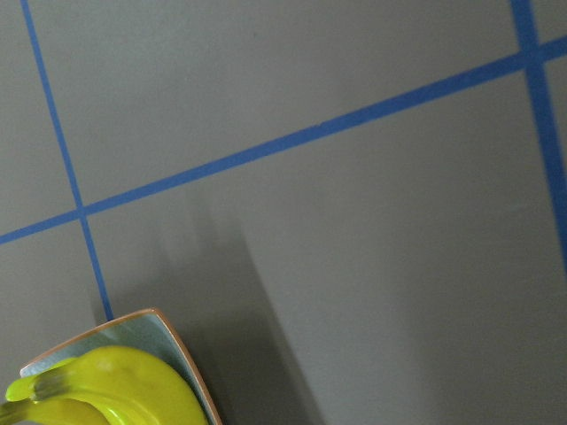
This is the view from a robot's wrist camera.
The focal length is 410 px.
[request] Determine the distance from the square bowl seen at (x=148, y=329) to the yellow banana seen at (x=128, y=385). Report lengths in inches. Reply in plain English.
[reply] Close to 1.7 in.
